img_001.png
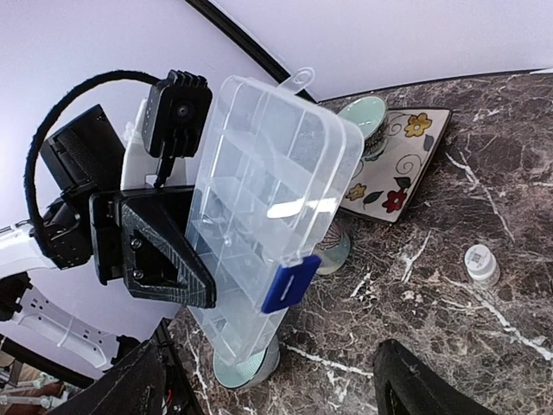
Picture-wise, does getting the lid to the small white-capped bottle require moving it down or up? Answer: Down
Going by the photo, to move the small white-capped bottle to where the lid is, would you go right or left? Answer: Left
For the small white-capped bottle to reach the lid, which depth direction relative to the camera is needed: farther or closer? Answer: Closer
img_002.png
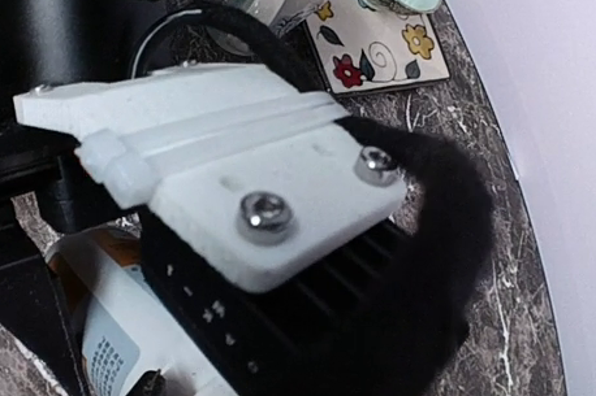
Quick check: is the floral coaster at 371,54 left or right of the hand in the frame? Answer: Right
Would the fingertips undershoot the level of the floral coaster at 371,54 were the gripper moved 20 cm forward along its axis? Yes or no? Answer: Yes
